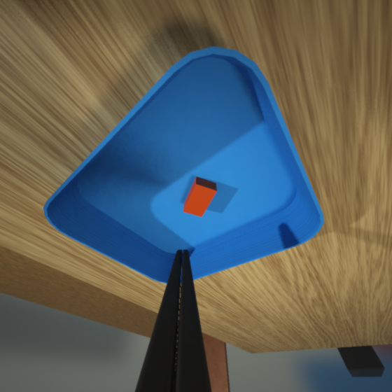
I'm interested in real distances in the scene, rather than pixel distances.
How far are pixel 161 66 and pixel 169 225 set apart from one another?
162 millimetres

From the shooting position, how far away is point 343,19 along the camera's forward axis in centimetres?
9.7

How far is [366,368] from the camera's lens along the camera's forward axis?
909 millimetres

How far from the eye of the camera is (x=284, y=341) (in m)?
0.619

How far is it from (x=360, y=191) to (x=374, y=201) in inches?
1.09

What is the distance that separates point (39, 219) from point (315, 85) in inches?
12.94

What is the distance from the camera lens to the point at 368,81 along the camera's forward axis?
11.5cm

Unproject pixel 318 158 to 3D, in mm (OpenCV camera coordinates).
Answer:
(115, -35, 153)

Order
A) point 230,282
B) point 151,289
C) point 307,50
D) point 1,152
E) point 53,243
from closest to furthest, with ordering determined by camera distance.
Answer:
point 307,50, point 1,152, point 53,243, point 230,282, point 151,289

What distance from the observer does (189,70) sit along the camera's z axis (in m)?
0.112

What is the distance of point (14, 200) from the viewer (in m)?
0.196

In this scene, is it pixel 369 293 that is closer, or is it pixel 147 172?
pixel 147 172

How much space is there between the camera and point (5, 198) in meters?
0.194

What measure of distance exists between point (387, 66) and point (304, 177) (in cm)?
9.2

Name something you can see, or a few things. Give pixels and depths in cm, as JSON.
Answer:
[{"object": "block", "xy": [200, 197], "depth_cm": 16.4}, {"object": "tray", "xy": [168, 162], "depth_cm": 15.6}]

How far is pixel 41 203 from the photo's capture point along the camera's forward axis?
19.8 centimetres

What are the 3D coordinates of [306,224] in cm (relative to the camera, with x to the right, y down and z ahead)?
(10.7, 2.7, 15.8)

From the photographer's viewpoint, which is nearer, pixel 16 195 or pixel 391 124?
pixel 391 124
